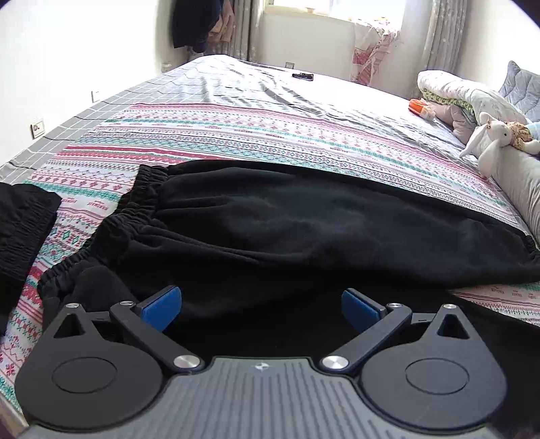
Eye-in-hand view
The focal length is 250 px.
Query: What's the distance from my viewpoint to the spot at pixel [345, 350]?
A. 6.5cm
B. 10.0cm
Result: A
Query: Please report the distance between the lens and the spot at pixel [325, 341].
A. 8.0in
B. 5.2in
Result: A
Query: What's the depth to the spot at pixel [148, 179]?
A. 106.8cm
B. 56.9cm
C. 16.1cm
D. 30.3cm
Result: D
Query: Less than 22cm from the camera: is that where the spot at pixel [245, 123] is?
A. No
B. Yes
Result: A
